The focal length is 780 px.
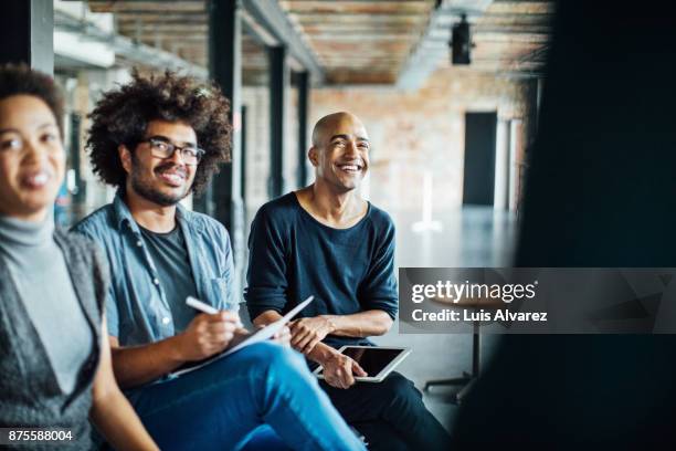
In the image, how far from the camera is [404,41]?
11773mm

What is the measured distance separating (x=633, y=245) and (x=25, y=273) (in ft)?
4.68

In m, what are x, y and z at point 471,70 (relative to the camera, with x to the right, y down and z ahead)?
(2.77, -3.23, 16.33)

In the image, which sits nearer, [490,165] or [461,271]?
[461,271]

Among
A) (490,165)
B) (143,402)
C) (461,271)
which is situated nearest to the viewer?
(143,402)

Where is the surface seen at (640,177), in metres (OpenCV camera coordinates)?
(0.75, -0.12, 1.95)

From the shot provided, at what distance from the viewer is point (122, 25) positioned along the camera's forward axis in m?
10.9

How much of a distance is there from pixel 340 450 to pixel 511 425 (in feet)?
1.90

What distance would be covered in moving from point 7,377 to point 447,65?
15.1 m

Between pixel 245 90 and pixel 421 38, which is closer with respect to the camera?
pixel 421 38

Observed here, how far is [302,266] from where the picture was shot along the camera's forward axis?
2.13 metres

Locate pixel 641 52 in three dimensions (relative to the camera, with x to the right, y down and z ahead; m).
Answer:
(0.75, -0.43, 1.93)

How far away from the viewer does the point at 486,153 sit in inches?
663

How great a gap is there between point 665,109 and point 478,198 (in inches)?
600

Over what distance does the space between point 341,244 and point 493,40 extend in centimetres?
960

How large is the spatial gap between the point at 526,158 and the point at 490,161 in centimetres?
1537

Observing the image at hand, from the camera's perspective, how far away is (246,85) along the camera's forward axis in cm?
1719

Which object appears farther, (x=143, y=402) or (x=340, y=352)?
(x=340, y=352)

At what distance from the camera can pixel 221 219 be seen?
6.42 metres

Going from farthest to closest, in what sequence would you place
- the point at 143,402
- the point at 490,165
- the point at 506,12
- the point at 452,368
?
1. the point at 490,165
2. the point at 506,12
3. the point at 452,368
4. the point at 143,402

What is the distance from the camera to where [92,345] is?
4.48 ft

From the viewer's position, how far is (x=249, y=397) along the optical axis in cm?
146

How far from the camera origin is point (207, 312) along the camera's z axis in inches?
57.8
